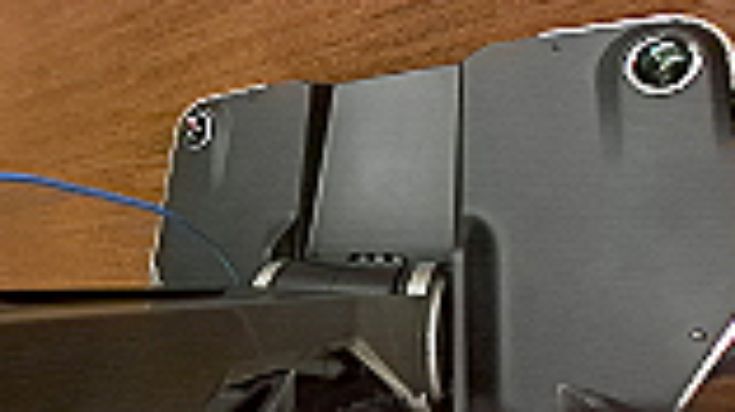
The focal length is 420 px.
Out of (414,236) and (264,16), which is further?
(264,16)

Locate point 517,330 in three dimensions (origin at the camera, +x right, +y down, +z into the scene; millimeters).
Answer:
(134, 112, 380)

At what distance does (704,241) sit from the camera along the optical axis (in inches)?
13.81

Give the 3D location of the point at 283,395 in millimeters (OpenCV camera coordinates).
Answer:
(-28, 64, 142)

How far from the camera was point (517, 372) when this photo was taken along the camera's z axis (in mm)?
373

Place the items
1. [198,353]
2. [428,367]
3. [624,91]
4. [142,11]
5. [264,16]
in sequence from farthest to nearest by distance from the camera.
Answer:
[142,11] > [264,16] > [624,91] > [428,367] > [198,353]

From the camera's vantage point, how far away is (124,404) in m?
0.133

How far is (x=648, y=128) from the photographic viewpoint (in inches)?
14.59

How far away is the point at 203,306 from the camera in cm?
16.4

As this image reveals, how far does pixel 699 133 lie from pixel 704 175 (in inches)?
1.40

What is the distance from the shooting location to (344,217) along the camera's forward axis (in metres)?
0.491

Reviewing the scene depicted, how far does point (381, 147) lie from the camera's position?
19.80 inches

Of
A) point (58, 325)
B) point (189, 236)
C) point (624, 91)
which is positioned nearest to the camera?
point (58, 325)

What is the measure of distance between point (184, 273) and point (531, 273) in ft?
1.357

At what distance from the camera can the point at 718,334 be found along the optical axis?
0.340m

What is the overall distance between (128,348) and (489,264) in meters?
0.322

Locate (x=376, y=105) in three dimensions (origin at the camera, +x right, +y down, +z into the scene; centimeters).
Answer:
(1.2, -12.4, 52.3)

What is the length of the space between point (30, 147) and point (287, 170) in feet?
2.858

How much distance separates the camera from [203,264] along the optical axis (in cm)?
53.0

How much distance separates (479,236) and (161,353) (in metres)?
0.312

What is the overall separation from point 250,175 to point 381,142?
168 millimetres

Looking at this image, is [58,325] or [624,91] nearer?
[58,325]

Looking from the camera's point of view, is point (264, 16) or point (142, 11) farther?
point (142, 11)
